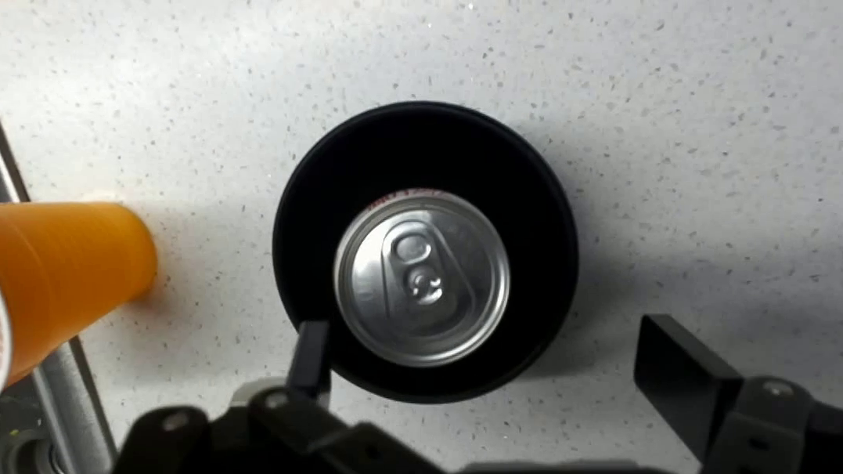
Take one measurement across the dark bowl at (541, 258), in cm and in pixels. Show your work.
True size ≈ 12.0 cm
Edge pixels: (320, 140), (534, 362)
Apparent size = √((534 - 320)² + (362 - 140)²) = 308 px
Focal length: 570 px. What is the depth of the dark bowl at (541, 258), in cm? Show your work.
Depth = focal length · true size / apparent size = 570 · 12.0 / 308 = 22.2 cm
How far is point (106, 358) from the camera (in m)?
0.347
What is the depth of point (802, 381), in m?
0.262
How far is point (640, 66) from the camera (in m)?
0.245
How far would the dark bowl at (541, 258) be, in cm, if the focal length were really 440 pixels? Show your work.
Depth = focal length · true size / apparent size = 440 · 12.0 / 308 = 17.1 cm
